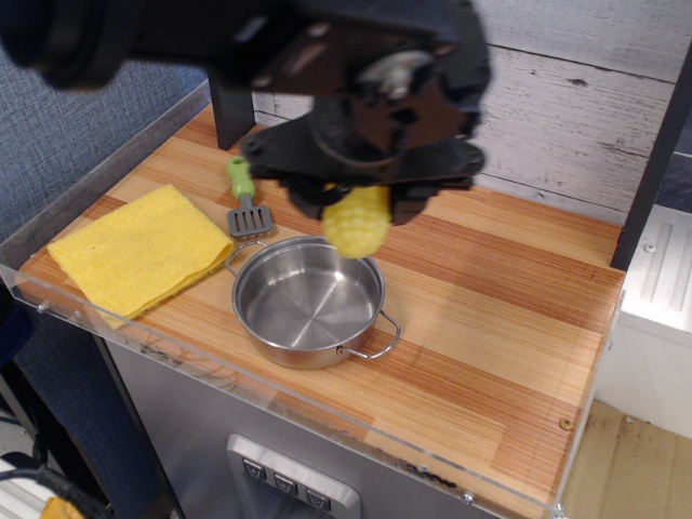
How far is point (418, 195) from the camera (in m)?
0.287
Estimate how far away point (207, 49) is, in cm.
14.2
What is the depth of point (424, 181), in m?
0.287
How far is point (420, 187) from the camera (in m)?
0.287
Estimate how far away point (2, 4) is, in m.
0.103
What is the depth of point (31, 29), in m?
0.108
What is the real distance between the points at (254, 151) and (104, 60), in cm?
16.3
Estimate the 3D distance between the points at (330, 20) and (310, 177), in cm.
15.8
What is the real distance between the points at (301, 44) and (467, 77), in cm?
7.3
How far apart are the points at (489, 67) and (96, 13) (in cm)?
12.0
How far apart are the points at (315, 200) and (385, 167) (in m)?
0.051
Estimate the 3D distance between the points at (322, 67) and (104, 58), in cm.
5.5
